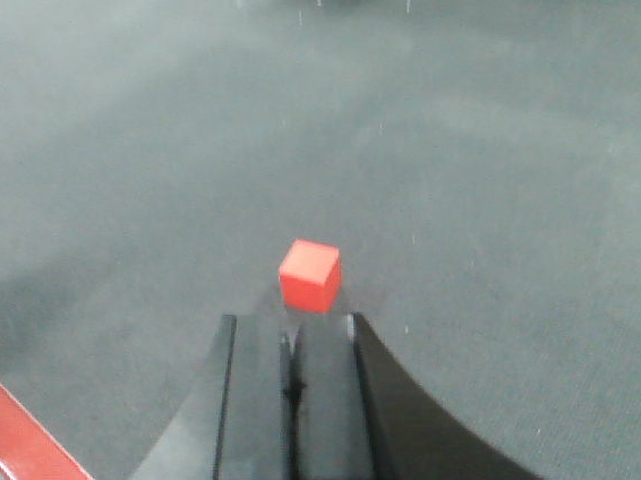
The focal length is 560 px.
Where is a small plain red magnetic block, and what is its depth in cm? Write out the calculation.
Position in the image: (310, 270)
Opposite edges: (302, 309), (317, 243)
Apparent size = √((317 − 302)² + (309 − 243)²) = 68 px
Actual size ≈ 5.0 cm
Depth = focal length × actual size ÷ apparent size = 560 × 5.0 ÷ 68 = 41.2 cm
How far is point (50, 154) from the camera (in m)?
0.613
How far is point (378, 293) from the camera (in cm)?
41.9
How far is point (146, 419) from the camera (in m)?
0.356
